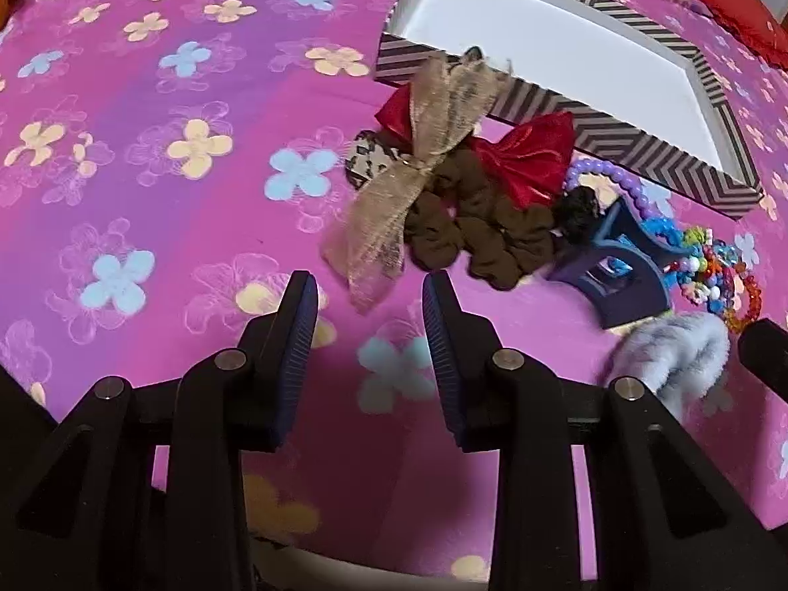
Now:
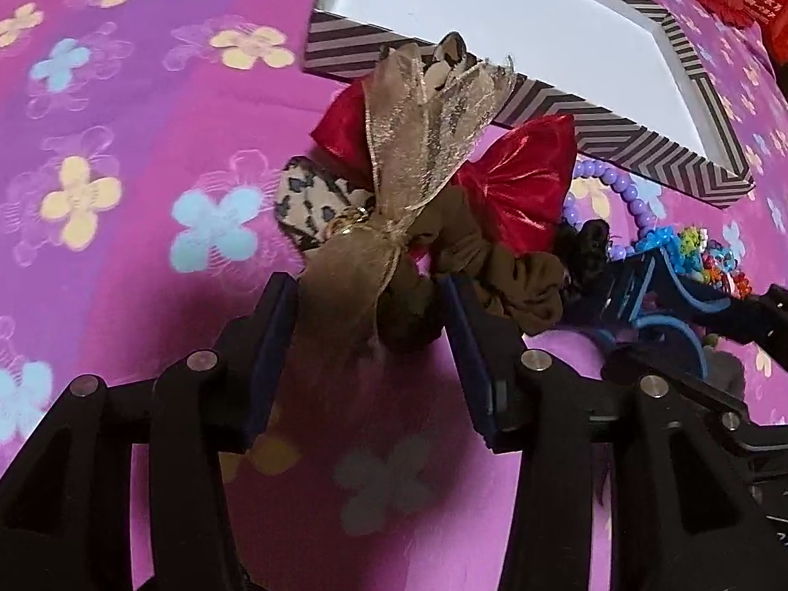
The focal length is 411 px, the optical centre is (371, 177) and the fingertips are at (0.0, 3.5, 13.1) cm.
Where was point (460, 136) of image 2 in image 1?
[470, 107]
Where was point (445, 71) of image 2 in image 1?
[464, 68]
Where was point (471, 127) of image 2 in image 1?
[478, 102]
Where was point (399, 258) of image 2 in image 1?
[425, 186]
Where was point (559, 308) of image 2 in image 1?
[549, 248]
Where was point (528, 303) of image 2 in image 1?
[523, 241]
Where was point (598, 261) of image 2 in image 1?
[581, 213]
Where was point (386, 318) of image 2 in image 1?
[412, 229]
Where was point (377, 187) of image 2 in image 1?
[414, 143]
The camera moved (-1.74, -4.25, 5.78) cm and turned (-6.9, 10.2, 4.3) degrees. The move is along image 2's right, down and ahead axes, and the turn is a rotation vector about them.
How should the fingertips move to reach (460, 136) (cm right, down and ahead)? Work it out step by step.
Match in image 1: (470, 107)
Lens distortion: small
Corrected for the turn = (470, 107) rotated by (6.9, -10.2, -4.3) degrees = (389, 53)
Shift in y = 53 − 136 = -83 px
Pixels from centre = 53 − 177 = -124 px
Depth = (focal length × move down − pixels from centre × move ahead) ÷ shift = (411 × (-4.25) − (-124) × 5.78) ÷ (-83) = (-1746.75 − (-716.72)) ÷ (-83) = -1030.03 ÷ (-83) = 12.4 cm
Right of the camera = (x − centre x) × depth ÷ focal length = (460 − 371) × 12.4 ÷ 411 = 2.7 cm
Down from the camera = (y − centre y) × depth ÷ focal length = (136 − 177) × 12.4 ÷ 411 = -1.2 cm
Offset = (right, down, depth) − fingertips = (2.7, -1.2, 12.4) − (0.0, 3.5, 13.1) = (2.7, -4.7, -0.7) cm
Between the fingers? no
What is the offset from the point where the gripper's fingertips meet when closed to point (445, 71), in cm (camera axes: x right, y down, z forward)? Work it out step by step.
Match in image 1: (464, 68)
Lens distortion: small
Corrected for the turn = (464, 68) rotated by (6.9, -10.2, -4.3) degrees = (381, 12)
Shift in x = 381 − 445 = -64 px
Pixels from centre = 381 − 371 = 10 px
Depth = (focal length × move right − pixels from centre × move ahead) ÷ shift = (411 × (-1.74) − 10 × 5.78) ÷ (-64) = (-715.14 − 57.8) ÷ (-64) = -772.94 ÷ (-64) = 12.1 cm
Right of the camera = (x − centre x) × depth ÷ focal length = (445 − 371) × 12.1 ÷ 411 = 2.2 cm
Down from the camera = (y − centre y) × depth ÷ focal length = (71 − 177) × 12.1 ÷ 411 = -3.1 cm
Offset = (right, down, depth) − fingertips = (2.2, -3.1, 12.1) − (0.0, 3.5, 13.1) = (2.2, -6.6, -1.0) cm
Between the fingers? no
